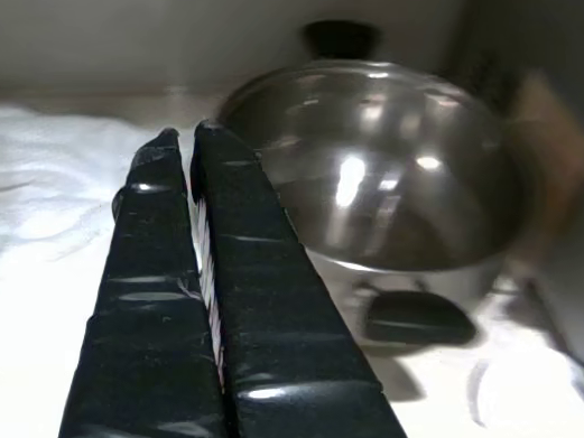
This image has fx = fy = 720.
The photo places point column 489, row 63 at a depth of 706 millimeters.
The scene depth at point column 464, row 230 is 630 millimeters.
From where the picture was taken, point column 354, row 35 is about 704 millimeters away.
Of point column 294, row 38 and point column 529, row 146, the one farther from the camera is point column 294, row 38.
